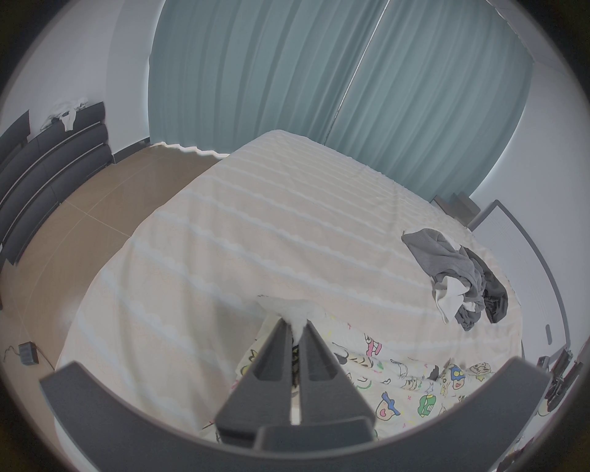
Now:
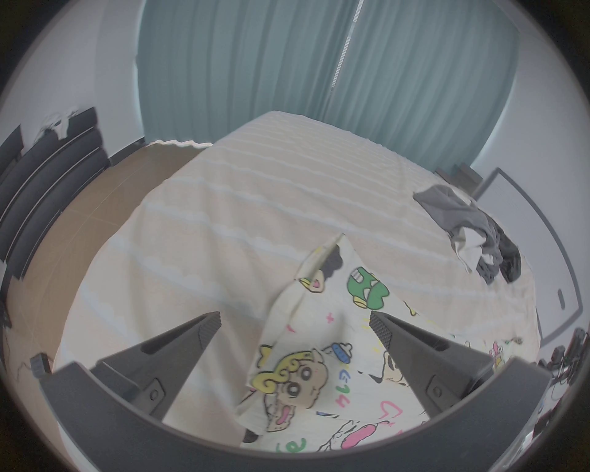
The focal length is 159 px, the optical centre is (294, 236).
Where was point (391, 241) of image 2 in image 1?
[364, 297]
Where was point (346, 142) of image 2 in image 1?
[343, 171]
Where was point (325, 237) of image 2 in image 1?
[294, 294]
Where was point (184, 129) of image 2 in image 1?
[189, 135]
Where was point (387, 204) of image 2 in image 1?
[370, 252]
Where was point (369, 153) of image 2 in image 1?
[366, 184]
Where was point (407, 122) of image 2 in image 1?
[409, 149]
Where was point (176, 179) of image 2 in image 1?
[163, 215]
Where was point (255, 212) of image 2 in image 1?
[231, 264]
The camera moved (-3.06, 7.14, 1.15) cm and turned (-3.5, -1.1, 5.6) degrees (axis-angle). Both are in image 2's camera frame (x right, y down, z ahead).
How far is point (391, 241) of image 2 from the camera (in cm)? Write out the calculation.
Match in image 1: (364, 297)
Lens distortion: too large to triangulate
Depth ≈ 25.0 cm
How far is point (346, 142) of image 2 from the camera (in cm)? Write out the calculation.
Match in image 1: (343, 171)
Lens distortion: too large to triangulate
Depth ≈ 63.4 cm
